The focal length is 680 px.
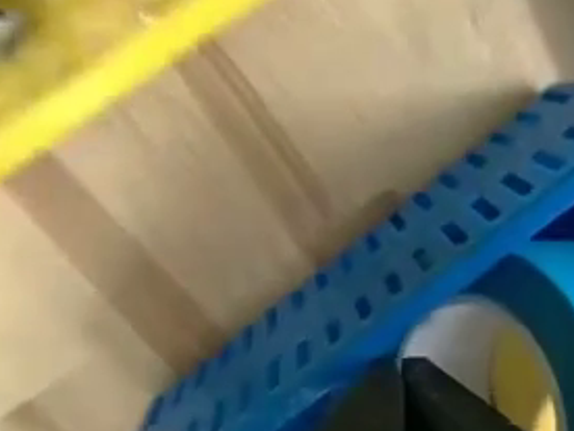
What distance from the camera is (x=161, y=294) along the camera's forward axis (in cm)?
15.8

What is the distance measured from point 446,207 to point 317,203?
3.2 centimetres

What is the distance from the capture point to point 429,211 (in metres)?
0.143

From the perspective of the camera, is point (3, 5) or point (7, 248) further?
point (7, 248)

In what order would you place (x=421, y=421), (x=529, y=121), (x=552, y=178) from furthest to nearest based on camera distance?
(x=529, y=121), (x=552, y=178), (x=421, y=421)

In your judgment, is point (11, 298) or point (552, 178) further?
point (11, 298)

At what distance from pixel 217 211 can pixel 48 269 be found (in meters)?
0.039

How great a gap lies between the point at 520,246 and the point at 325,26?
6.2 centimetres

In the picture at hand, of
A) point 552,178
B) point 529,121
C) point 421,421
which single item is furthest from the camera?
point 529,121

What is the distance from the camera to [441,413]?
80 mm

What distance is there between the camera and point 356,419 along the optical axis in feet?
0.258

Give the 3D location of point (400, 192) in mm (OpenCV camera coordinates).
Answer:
(27, -5, 159)

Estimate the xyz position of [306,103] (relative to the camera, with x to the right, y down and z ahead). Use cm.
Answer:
(0.5, -2.4, 14.7)

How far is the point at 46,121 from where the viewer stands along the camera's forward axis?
0.084 metres

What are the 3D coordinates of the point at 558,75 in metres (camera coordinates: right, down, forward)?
(0.063, -0.032, 0.154)

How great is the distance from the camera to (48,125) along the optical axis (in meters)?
0.084

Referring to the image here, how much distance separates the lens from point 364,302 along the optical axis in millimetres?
127

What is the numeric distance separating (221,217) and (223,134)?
0.063 feet

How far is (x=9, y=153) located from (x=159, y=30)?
0.024 meters

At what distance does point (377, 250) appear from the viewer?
14.4 cm

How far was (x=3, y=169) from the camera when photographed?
86mm

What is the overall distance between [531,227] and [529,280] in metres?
0.010

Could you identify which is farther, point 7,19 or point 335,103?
point 335,103
